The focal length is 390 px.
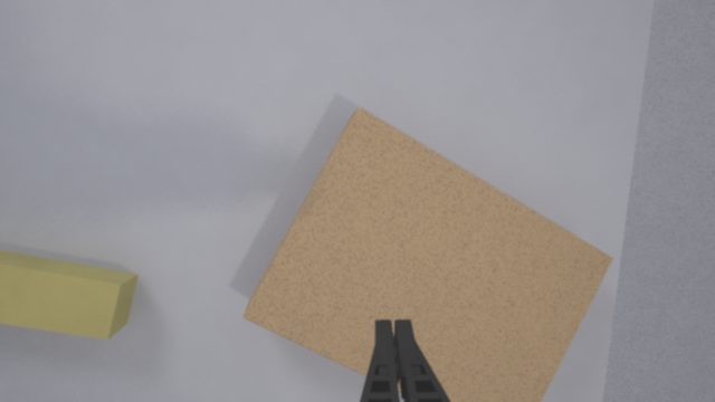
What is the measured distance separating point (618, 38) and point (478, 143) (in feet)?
0.454

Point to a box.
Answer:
(428, 269)

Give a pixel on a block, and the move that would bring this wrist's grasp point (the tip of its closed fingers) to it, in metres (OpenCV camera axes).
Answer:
(64, 296), offset (-0.176, 0.009, 0.085)

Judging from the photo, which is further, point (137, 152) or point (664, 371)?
point (664, 371)

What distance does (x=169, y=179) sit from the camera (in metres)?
0.252

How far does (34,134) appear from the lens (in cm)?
23.9

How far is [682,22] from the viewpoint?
1.385 m

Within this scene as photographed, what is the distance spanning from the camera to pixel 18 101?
0.776ft

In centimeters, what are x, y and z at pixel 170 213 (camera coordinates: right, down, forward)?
(-12.0, 0.8, 25.2)

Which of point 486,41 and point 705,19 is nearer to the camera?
point 486,41

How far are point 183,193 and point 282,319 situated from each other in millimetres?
103

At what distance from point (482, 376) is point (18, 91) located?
0.334 m

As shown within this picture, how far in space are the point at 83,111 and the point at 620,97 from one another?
0.375 metres

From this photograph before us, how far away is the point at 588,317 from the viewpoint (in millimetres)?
303

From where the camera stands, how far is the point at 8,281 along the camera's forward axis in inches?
8.48

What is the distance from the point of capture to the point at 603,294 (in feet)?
0.999

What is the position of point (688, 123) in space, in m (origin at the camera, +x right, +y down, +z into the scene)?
(1.178, -0.276, 1.403)

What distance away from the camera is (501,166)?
0.287 meters

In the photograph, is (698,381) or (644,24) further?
(698,381)
